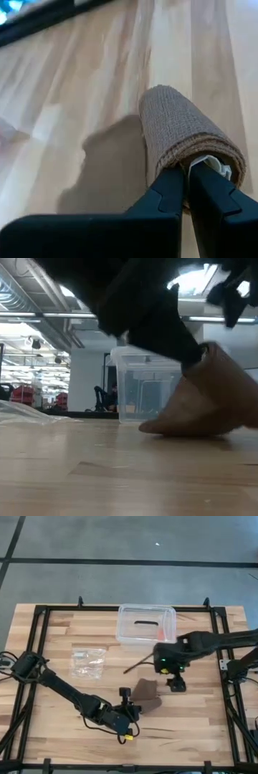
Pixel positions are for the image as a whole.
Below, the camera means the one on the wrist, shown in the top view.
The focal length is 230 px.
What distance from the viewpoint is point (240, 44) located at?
0.754ft

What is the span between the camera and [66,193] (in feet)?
0.78

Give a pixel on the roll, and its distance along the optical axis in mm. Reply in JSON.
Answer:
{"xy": [177, 136], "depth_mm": 104}

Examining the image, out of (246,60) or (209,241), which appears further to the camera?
(246,60)

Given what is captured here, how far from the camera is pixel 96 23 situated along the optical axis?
0.41m

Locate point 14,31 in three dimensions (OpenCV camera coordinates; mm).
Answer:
(-249, -215, 544)

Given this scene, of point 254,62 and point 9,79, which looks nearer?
point 254,62

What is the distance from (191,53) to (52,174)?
0.20 meters

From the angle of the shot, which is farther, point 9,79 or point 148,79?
point 9,79

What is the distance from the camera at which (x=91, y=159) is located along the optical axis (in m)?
0.25

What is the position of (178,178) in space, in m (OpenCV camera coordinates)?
(0.018, 0.018, 0.081)

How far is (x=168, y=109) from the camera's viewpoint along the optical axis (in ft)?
0.43

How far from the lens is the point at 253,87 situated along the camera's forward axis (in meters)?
0.20

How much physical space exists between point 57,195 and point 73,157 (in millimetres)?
42

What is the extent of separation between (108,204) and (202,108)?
12.2cm

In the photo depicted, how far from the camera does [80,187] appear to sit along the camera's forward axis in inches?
9.19

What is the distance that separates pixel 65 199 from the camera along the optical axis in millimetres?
234

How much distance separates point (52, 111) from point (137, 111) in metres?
0.14
